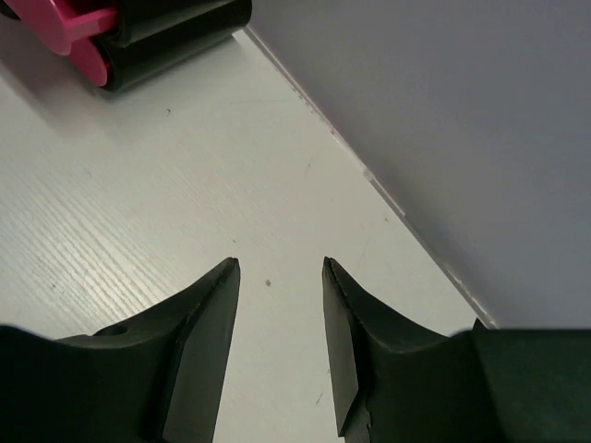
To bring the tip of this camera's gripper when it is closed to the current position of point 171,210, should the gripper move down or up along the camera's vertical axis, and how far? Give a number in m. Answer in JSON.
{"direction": "up", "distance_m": 0.032}

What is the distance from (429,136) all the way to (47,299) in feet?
1.373

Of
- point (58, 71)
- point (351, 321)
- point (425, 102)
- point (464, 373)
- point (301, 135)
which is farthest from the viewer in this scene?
point (301, 135)

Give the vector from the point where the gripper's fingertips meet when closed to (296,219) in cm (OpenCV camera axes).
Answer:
(0.8, -2.6, 27.0)

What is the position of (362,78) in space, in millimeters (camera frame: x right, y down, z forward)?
(81, -179, 436)

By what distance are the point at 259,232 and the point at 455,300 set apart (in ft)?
1.036

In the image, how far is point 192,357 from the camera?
0.272 ft

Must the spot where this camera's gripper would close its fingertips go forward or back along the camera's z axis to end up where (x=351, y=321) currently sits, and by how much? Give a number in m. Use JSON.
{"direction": "back", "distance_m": 0.065}

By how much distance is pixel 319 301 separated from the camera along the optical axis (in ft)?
1.313

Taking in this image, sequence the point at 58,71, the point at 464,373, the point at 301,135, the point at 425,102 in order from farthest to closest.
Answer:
the point at 301,135
the point at 425,102
the point at 58,71
the point at 464,373

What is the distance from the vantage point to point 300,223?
1.375 ft

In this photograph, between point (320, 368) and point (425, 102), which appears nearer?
point (320, 368)

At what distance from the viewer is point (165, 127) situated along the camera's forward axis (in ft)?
1.212

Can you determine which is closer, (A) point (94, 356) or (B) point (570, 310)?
(A) point (94, 356)

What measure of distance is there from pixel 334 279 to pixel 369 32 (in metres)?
0.368

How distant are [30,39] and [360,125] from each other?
36.4cm

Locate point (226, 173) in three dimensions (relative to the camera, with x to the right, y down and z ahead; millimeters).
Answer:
(-74, -58, 390)

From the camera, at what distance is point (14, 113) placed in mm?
302

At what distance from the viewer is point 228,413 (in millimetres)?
316

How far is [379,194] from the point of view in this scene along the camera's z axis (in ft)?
1.646

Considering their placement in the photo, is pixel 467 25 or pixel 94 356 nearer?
pixel 94 356

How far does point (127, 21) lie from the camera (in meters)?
0.268

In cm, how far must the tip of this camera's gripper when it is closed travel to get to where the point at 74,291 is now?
22.0

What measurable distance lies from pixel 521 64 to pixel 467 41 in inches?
2.12

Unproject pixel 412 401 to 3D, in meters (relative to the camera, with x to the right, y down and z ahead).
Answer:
(0.016, 0.024, 0.049)

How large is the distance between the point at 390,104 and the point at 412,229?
0.599 feet

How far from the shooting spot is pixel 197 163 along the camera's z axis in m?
0.375
